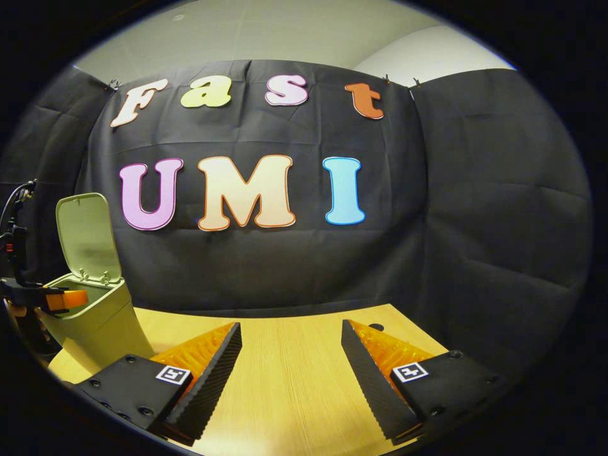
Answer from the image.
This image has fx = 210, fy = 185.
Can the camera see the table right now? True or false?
True.
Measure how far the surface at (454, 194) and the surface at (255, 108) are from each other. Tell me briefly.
Roughly 38 in in a straight line.
